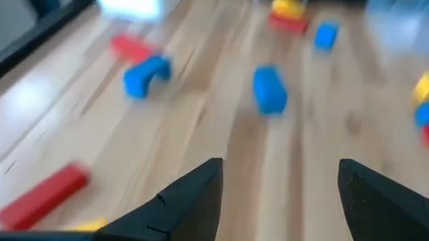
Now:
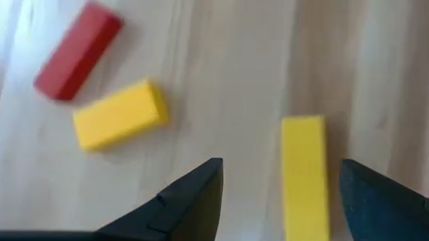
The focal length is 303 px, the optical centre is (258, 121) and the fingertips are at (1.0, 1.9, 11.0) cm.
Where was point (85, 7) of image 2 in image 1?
[66, 165]
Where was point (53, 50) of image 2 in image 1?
[24, 194]
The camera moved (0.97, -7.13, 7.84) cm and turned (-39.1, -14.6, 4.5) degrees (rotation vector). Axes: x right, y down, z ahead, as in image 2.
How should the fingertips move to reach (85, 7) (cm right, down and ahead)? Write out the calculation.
Match in image 1: (66, 165)
Lens distortion: small
Corrected for the turn = (66, 165) rotated by (39.1, 14.6, -4.5) degrees = (142, -39)
Parallax in x = 142 - 85 = 57 px
Pixels from centre = 142 - 258 = -116 px
Depth = (focal length * move right - pixels from centre * move ahead) / parallax = (303 * 0.97 - (-116) * 7.84) / 57 = (293.91 - (-909.44)) / 57 = 1203.35 / 57 = 21.1 cm
Right of the camera ≈ -12.2 cm
Down from the camera ≈ -8.0 cm
From the fingertips = (right, down, depth) - fingertips = (-12.2, -8.0, 21.1) - (1.0, 1.9, 11.0) = (-13.2, -9.9, 10.1) cm
Between the fingers? no
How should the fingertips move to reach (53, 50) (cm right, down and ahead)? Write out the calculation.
Match in image 1: (24, 194)
Lens distortion: small
Corrected for the turn = (24, 194) rotated by (39.1, 14.6, -4.5) degrees = (119, -5)
Parallax in x = 119 - 53 = 66 px
Pixels from centre = 119 - 258 = -139 px
Depth = (focal length * move right - pixels from centre * move ahead) / parallax = (303 * 0.97 - (-139) * 7.84) / 66 = (293.91 - (-1089.76)) / 66 = 1383.67 / 66 = 21.0 cm
Right of the camera ≈ -14.4 cm
Down from the camera ≈ -4.9 cm
From the fingertips = (right, down, depth) - fingertips = (-14.4, -4.9, 21.0) - (1.0, 1.9, 11.0) = (-15.4, -6.8, 10.0) cm
Between the fingers? no
